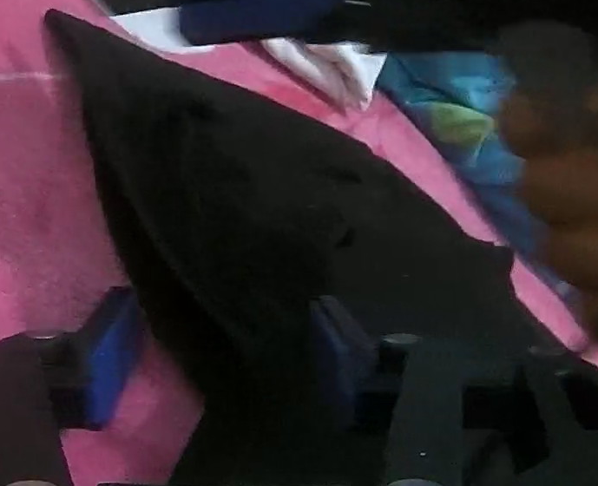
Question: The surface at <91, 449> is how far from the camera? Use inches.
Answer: 4.9in

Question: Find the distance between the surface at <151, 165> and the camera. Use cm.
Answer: 18.0cm

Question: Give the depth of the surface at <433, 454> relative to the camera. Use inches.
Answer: 2.9in

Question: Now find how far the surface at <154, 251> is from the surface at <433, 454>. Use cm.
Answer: 11.7cm

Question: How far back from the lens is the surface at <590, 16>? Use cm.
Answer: 11.8cm

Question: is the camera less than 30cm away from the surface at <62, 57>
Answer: yes

